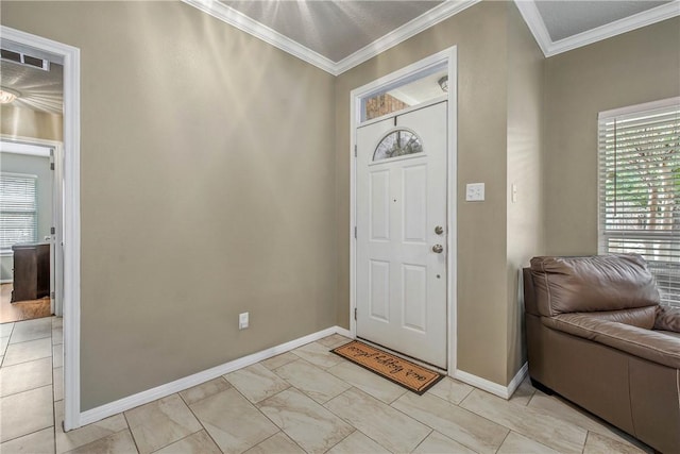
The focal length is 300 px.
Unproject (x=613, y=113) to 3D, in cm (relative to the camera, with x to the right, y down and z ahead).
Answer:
(218, -90, 240)

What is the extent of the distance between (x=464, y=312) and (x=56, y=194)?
494cm

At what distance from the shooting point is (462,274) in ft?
7.29

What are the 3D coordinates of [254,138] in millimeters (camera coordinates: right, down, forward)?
(-702, -724, 2479)

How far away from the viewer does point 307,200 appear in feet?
9.44

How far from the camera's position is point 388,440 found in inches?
63.9

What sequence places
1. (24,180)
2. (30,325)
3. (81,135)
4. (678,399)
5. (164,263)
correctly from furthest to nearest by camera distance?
(24,180) → (30,325) → (164,263) → (81,135) → (678,399)

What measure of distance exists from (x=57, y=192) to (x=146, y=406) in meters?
3.46

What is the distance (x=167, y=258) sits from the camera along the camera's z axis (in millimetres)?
2049

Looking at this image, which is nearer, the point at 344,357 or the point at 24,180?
the point at 344,357

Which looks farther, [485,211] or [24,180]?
[24,180]

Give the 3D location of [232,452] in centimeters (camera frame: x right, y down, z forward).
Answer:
(-55, 115, 154)

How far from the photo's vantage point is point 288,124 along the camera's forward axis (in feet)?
8.88

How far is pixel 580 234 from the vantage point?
254 cm

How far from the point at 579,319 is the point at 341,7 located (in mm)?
2633

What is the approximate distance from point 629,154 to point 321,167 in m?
2.53

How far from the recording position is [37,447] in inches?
61.7

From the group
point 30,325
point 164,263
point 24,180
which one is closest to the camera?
point 164,263

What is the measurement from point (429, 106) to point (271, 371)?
2420 mm

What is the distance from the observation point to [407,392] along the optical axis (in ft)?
6.77

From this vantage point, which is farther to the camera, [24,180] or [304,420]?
[24,180]

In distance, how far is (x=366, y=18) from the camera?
2.35 m

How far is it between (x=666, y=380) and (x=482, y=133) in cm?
163
